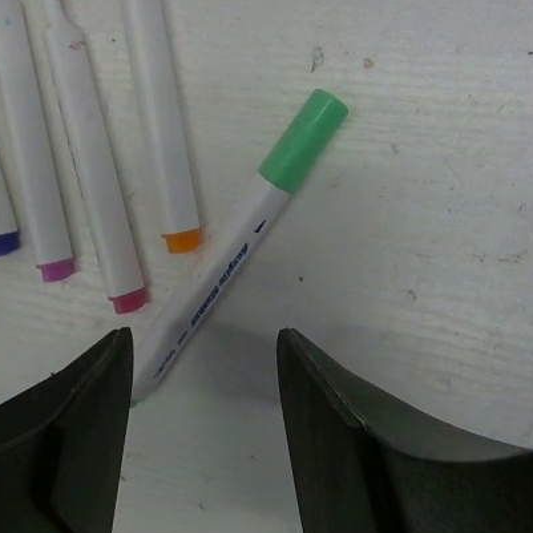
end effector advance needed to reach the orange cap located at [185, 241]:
3.1 centimeters
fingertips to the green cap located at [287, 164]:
5.4 centimeters
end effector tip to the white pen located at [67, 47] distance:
9.7 centimeters
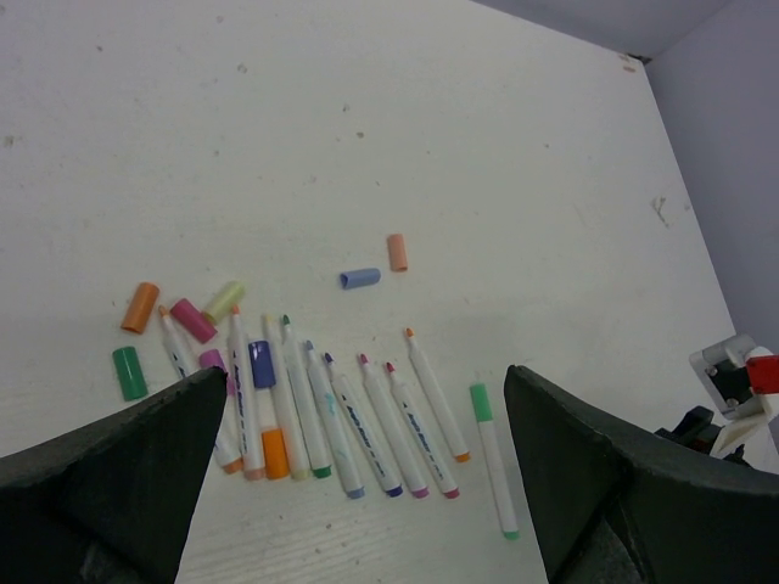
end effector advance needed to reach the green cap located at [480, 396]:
12.1 centimeters
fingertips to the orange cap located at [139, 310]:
20.1 centimeters
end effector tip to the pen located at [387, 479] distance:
21.1 centimeters
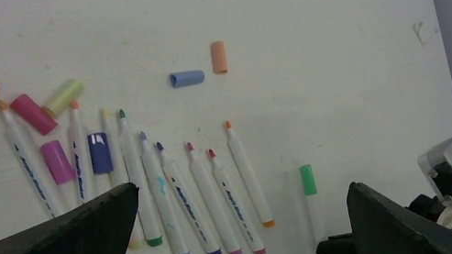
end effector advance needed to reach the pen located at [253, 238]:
6.8 centimeters
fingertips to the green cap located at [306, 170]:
25.5 centimeters
